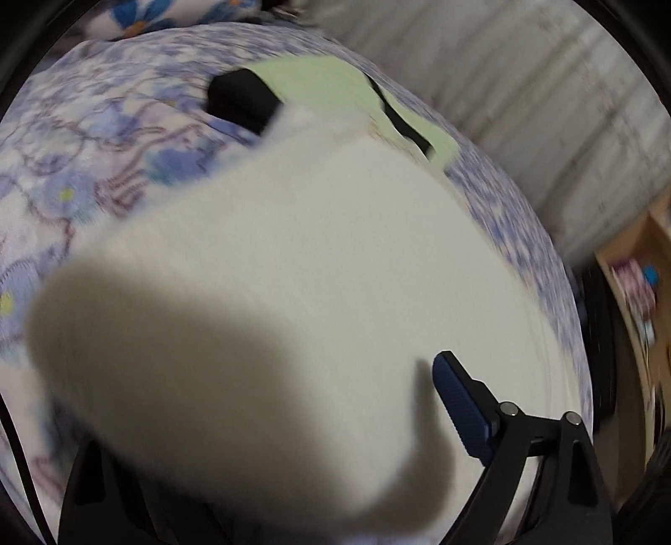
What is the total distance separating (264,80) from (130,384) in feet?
0.83

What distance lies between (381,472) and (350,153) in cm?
19.7

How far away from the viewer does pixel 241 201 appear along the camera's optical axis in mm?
110

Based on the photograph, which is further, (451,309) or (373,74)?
(373,74)

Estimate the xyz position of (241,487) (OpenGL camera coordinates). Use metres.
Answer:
(-0.032, -0.070, -0.065)

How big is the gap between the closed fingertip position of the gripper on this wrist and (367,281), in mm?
40

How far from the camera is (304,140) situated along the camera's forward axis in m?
0.15

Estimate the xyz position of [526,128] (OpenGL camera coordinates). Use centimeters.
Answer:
(91.6, 74.3, -79.2)

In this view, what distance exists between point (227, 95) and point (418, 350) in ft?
0.81

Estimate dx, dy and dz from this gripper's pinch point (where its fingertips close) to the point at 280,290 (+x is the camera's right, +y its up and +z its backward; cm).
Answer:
(-2.2, 3.2, 2.2)

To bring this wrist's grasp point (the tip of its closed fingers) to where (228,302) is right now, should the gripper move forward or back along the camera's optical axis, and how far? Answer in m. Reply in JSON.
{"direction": "back", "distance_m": 0.036}

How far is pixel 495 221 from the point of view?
41.1cm

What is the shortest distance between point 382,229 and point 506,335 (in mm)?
144

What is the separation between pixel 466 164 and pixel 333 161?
51.1 cm

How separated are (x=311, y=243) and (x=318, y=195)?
0.03 metres

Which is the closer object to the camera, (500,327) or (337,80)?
(500,327)

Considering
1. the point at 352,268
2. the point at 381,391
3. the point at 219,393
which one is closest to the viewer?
the point at 219,393

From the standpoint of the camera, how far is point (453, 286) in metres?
0.17

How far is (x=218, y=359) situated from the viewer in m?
0.08

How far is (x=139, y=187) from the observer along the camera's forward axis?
0.11 m

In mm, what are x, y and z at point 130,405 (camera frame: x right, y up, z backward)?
(-69, -41, -60)

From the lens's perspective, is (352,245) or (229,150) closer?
(352,245)

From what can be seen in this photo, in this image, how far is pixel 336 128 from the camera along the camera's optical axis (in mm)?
176

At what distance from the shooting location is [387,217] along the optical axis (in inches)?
6.51

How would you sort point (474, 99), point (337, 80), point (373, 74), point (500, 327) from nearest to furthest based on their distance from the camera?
point (500, 327) → point (337, 80) → point (373, 74) → point (474, 99)

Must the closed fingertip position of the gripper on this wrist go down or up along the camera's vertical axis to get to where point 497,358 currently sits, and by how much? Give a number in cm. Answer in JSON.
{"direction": "down", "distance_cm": 2.1}

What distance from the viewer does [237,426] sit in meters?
0.07
